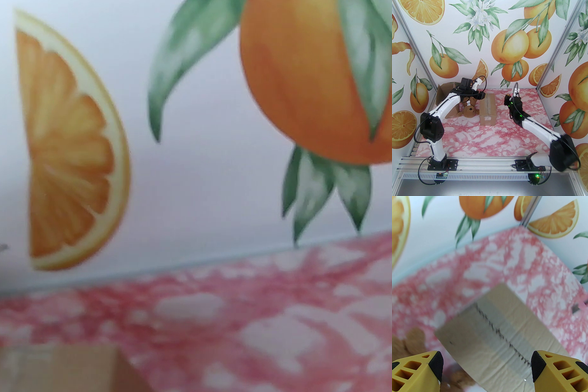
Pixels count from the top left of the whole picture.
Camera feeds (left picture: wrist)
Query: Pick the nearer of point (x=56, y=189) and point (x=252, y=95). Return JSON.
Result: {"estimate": "point (x=252, y=95)"}
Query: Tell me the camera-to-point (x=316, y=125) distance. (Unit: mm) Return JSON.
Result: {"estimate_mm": 424}
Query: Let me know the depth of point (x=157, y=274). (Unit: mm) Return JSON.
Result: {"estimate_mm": 532}
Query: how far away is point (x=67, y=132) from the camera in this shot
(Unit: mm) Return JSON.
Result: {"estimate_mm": 463}
